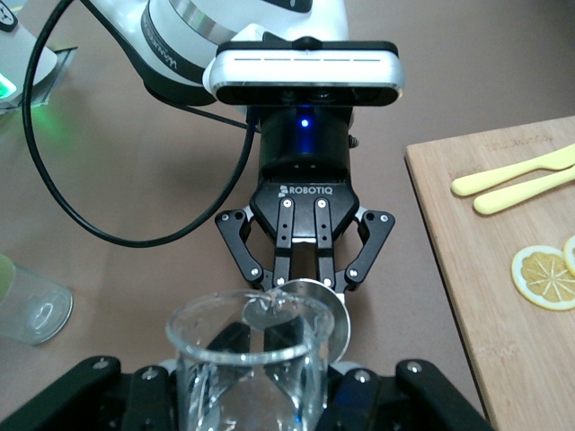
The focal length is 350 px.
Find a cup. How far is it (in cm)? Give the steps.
Position in the image: (256, 392)
Edge pixels: (177, 360), (326, 360)
Apparent size = 326 - 177 = 149 px
Real size ≈ 5.0 cm
Depth = focal length · real size / apparent size = 350 · 5.0 / 149 = 11.7 cm
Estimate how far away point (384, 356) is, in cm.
31.2
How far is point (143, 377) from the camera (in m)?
0.11
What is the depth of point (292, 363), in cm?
11.1
